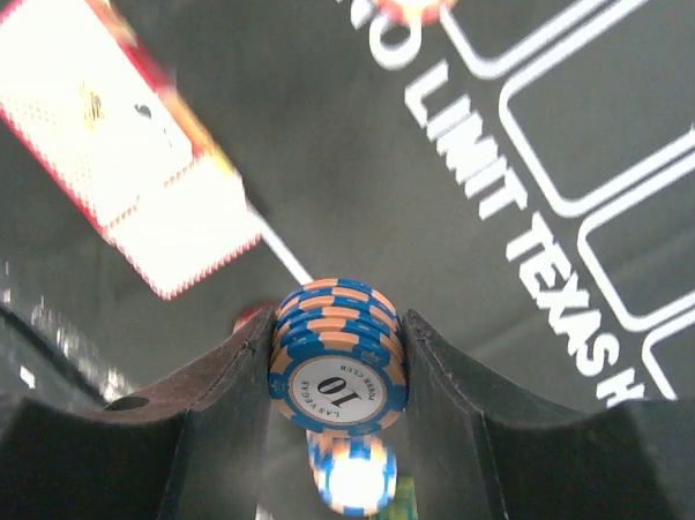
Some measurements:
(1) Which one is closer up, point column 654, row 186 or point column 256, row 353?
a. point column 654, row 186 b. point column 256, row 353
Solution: b
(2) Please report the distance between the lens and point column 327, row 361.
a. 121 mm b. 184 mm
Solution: a
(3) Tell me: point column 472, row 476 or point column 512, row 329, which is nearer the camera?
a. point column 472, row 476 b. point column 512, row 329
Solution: a
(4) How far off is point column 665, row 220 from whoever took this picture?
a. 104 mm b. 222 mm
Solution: b
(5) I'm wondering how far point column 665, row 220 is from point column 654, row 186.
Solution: 20 mm
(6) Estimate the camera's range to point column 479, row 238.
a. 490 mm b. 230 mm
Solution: b
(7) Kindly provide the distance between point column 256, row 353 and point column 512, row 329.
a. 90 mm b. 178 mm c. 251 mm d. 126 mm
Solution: b
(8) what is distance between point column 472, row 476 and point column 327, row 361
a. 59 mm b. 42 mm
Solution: a
